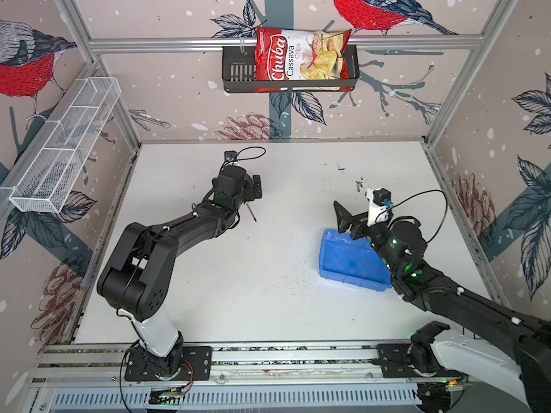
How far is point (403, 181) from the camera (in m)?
1.11
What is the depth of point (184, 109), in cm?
116.5
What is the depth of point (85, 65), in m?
0.95
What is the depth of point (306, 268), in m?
0.91
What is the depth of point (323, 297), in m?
0.85
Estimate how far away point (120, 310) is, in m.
0.51
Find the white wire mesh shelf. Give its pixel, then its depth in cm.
(44, 185), 70.9 cm
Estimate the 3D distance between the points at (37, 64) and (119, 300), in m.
0.65
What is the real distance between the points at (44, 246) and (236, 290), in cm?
50.7
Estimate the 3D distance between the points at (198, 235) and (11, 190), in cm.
40.3
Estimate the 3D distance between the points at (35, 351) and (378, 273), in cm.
90.1
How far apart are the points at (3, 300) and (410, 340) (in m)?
0.89
